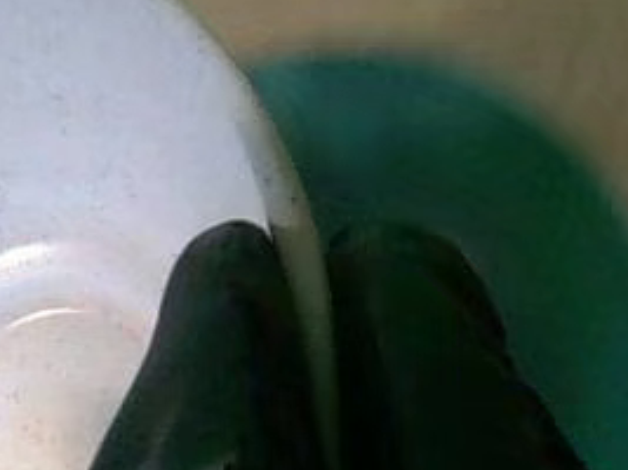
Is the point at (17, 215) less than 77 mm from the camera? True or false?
false
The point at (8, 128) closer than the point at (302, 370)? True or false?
false
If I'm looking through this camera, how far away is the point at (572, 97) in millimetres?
219 mm
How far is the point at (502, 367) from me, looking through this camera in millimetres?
74 mm
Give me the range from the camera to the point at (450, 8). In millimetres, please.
255 mm
